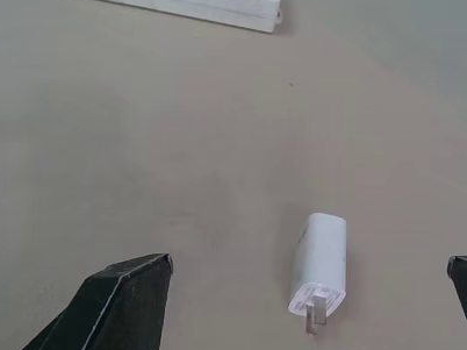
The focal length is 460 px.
Q1. Looking at the white charger near (318, 276), how wide is it? A rough figure will do.
A1. Around 3 cm, I'd say.

Q2. how long is the white charger near (318, 276)
A rough figure will do.
A2. About 7 cm.

Q3. How far is the white charger near (318, 276) from me, looking through this camera? A rough figure will do.
A3. About 24 cm.

